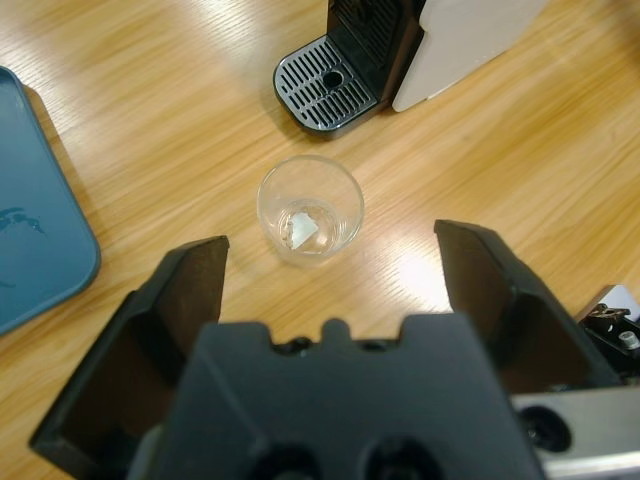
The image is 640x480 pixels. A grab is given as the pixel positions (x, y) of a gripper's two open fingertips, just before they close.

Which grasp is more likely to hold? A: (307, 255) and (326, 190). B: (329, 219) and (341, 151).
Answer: B

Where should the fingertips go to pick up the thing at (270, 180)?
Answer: [[316, 210], [336, 149]]

